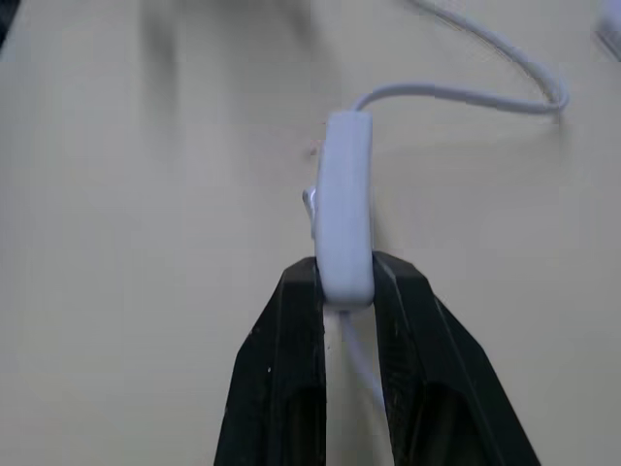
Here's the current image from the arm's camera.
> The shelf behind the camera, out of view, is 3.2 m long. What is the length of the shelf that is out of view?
3.2 m
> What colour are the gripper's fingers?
The gripper's fingers are black.
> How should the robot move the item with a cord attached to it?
Gently, without tugging the cord
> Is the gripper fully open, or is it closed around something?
Closed around something
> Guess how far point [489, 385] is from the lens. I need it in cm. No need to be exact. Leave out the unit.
6
